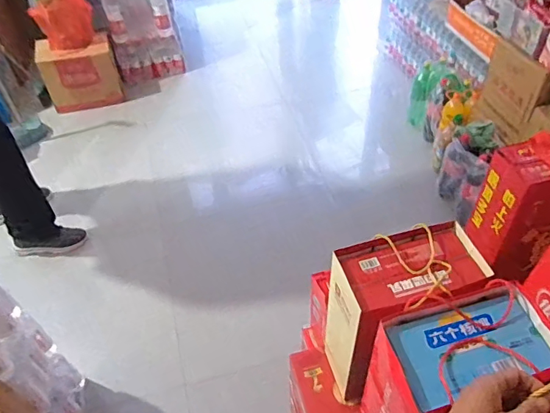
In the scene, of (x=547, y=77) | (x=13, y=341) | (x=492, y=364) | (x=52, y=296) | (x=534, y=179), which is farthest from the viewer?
(x=52, y=296)

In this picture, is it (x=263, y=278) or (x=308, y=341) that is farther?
(x=263, y=278)

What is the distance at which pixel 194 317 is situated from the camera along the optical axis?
1.777 metres

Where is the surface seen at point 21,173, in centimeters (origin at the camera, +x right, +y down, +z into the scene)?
(-96.3, -10.6, 189.5)

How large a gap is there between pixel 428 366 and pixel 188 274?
142.2cm

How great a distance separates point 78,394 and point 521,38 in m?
2.095

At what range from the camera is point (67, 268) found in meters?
2.040

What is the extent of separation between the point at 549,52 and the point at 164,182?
5.815 feet

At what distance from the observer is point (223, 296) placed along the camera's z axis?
6.134 feet

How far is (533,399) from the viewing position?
0.383 meters

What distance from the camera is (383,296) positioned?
2.781ft

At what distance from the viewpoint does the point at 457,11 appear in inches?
92.55

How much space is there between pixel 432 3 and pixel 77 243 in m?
2.170

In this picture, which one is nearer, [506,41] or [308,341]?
[308,341]

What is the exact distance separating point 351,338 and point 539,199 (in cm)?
51.2

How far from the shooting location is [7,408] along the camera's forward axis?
3.523 feet

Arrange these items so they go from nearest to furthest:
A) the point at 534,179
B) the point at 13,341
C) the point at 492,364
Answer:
the point at 492,364 < the point at 534,179 < the point at 13,341

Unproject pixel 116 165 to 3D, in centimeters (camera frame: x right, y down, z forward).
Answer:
(-85.2, -19.7, 265.0)

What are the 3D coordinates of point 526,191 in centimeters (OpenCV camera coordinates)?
(52.5, -2.8, 93.4)

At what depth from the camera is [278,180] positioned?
2251mm

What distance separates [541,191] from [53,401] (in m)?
1.432

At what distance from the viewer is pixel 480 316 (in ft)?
2.121

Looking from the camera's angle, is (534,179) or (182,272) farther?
(182,272)
